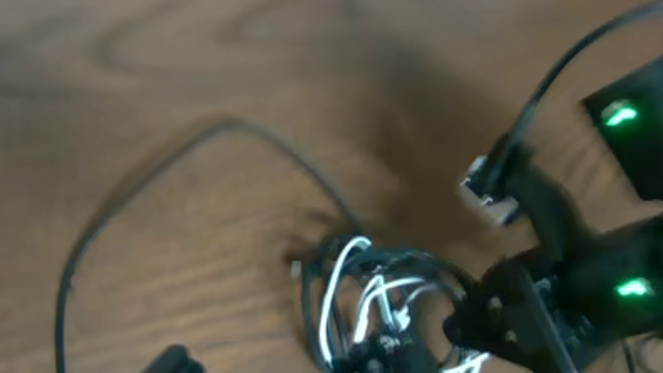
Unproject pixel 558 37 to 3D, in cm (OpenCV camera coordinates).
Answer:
(25.9, -17.1, 64.1)

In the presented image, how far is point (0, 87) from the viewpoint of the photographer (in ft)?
1.16

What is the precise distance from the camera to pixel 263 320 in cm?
37.1

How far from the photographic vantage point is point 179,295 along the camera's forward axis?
35.3 cm

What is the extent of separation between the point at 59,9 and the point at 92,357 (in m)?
0.26

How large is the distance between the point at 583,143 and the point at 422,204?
0.748 feet

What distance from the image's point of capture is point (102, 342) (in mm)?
323

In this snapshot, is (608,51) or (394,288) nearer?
(394,288)

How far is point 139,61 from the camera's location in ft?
1.33

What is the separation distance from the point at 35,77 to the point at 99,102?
46 millimetres

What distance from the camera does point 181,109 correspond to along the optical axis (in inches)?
15.96

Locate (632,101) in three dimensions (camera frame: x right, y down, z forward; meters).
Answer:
(0.132, -0.038, 0.247)

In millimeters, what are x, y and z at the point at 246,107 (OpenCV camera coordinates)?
(-68, -62, 430)

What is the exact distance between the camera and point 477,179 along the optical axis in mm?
338

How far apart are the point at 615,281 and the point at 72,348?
0.30m

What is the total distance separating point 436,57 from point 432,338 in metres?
0.27

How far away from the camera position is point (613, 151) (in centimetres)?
26.0

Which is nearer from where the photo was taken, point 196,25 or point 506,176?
point 506,176

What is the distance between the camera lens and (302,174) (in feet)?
1.40

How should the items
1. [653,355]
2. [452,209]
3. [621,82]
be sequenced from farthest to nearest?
[653,355]
[452,209]
[621,82]

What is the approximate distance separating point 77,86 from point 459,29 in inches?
15.00

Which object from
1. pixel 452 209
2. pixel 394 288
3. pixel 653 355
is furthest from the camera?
pixel 653 355

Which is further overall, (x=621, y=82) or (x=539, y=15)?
(x=539, y=15)
